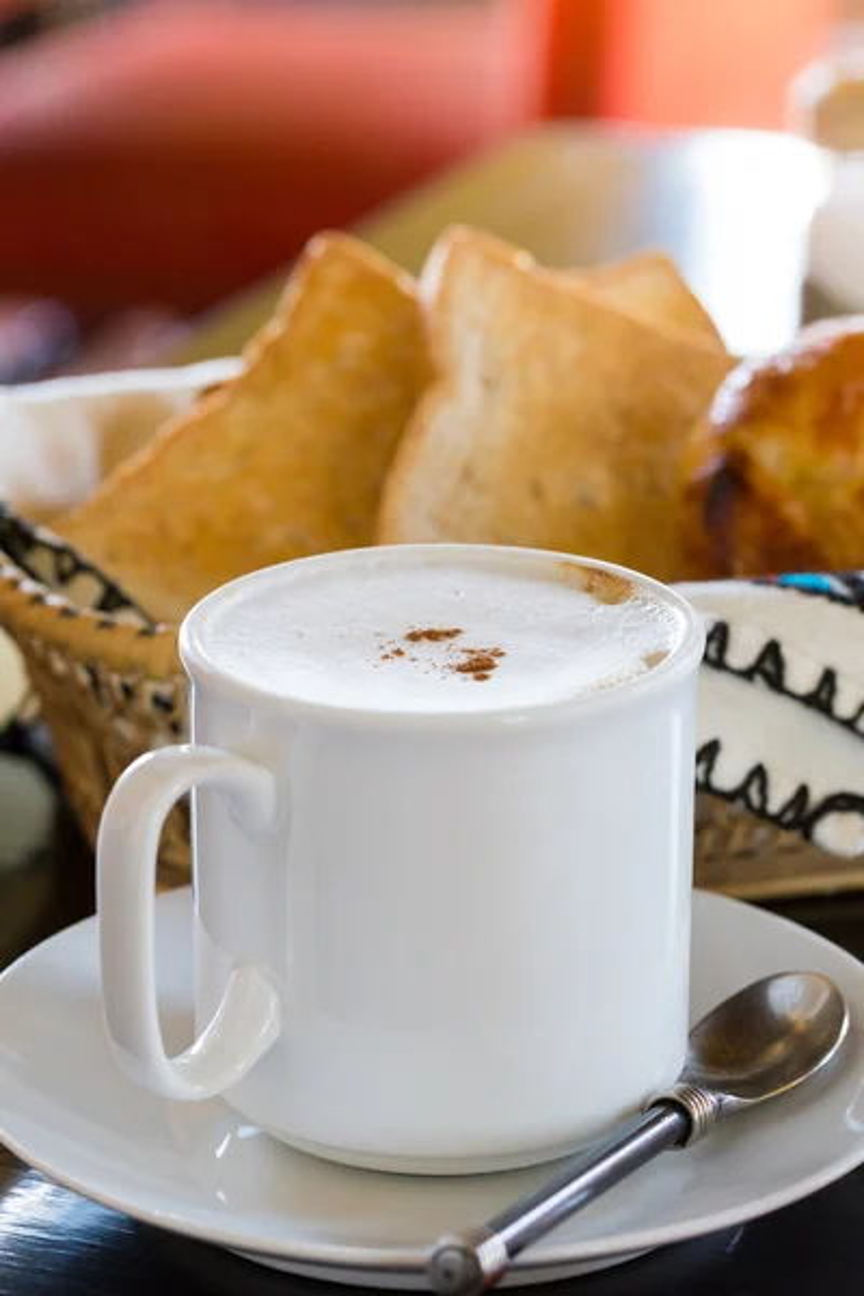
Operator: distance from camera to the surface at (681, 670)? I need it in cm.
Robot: About 44.6 centimetres from the camera.
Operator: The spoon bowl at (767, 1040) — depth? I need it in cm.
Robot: Roughly 48.0 centimetres from the viewpoint.
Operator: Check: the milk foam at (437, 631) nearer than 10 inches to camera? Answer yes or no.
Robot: no
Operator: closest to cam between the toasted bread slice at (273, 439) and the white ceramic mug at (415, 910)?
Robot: The white ceramic mug is closest.
